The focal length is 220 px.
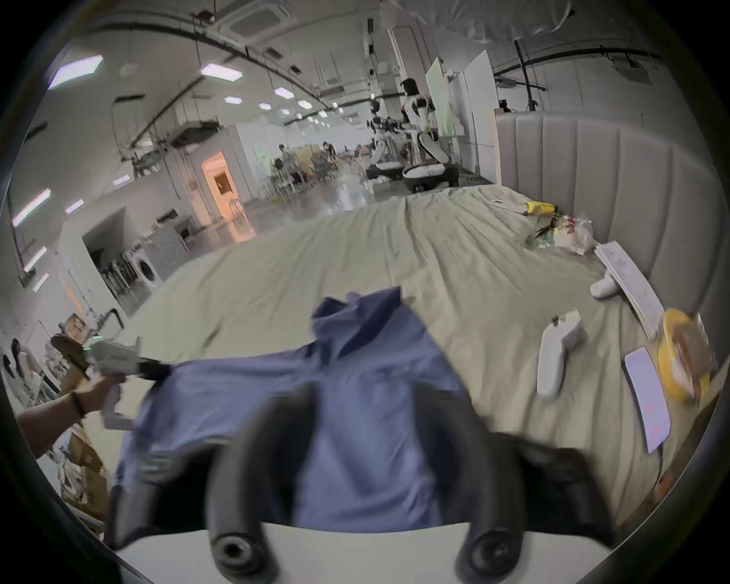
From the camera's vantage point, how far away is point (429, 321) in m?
0.330

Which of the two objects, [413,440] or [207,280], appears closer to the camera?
[413,440]

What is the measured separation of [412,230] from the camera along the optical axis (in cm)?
60.2

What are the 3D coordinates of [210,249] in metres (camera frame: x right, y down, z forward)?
(-2.993, -0.835, 3.444)

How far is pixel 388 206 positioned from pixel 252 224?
4005 mm

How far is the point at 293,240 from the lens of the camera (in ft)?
2.552

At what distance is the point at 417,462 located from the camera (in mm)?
173

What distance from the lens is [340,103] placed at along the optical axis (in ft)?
15.802

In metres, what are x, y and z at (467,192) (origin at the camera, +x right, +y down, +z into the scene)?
(0.440, -0.430, 0.796)

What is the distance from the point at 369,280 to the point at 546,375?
362 mm

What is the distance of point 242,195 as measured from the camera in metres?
5.820

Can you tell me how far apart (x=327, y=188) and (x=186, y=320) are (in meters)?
4.854

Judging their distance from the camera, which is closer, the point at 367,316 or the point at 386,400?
the point at 386,400

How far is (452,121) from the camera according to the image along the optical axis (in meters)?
2.485

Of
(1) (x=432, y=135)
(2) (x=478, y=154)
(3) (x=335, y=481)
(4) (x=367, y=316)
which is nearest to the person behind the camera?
(3) (x=335, y=481)

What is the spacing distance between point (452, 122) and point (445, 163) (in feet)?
3.499

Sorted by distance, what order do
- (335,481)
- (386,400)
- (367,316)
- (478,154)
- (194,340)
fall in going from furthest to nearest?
(478,154) → (194,340) → (367,316) → (386,400) → (335,481)

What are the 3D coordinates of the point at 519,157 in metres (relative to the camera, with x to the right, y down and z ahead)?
(0.599, -0.523, 0.584)

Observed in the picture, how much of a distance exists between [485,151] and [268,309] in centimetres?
320.0

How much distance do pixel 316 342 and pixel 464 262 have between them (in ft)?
1.101

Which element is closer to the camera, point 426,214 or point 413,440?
point 413,440

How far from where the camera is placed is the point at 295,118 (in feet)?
16.330

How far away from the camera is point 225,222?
17.384 feet
